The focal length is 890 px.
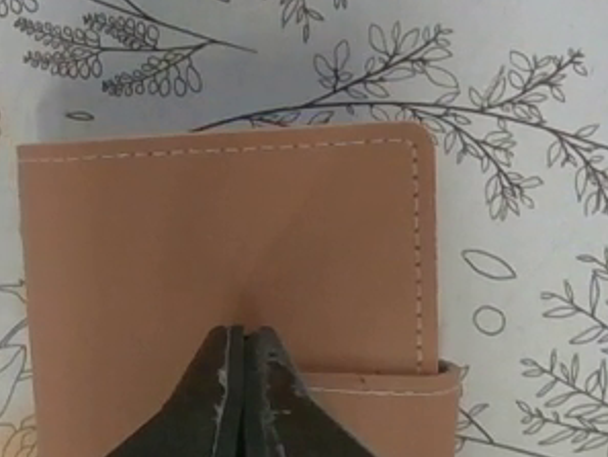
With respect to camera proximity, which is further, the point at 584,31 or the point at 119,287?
the point at 584,31

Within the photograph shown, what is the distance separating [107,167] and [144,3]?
0.133 feet

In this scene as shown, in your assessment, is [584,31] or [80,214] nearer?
[80,214]

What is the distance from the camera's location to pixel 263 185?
14.4 centimetres

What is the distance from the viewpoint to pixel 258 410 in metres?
0.10

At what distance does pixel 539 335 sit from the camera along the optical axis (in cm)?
18.1

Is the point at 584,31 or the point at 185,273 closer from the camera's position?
the point at 185,273

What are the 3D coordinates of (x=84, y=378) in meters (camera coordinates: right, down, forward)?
(-0.038, 0.026, 0.152)

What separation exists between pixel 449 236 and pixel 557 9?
0.158 ft

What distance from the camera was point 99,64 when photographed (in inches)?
6.75

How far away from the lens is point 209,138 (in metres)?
0.14

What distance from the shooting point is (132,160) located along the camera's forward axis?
0.15m

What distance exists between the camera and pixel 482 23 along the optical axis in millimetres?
173

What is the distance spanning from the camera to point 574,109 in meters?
0.18

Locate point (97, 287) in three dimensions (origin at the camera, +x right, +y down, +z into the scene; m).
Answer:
(-0.036, 0.010, 0.150)

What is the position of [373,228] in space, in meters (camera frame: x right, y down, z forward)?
(0.011, 0.000, 0.144)

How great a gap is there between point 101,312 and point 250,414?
55 mm

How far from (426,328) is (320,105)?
0.05 metres

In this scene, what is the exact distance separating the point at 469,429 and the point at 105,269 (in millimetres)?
83

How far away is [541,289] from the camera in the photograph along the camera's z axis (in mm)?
180

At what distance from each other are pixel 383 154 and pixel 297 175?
0.01m
